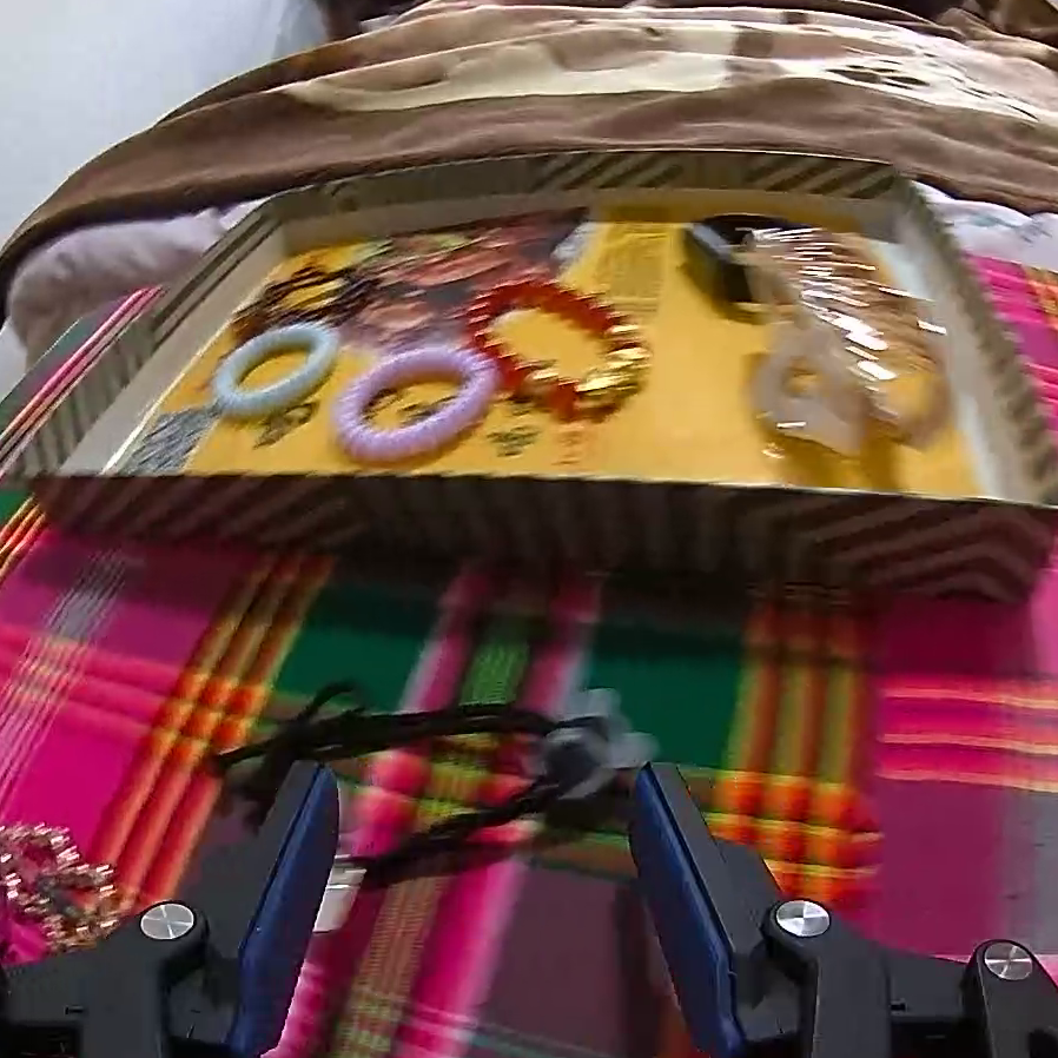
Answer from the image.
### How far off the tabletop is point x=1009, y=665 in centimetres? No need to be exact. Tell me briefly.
It's 0 cm up.

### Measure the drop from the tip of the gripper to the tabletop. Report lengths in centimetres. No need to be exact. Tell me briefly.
The drop is 2 cm.

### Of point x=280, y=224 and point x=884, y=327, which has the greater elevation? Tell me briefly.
Point x=884, y=327 is higher.

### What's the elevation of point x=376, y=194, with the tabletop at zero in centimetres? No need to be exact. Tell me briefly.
Its height is 2 cm.

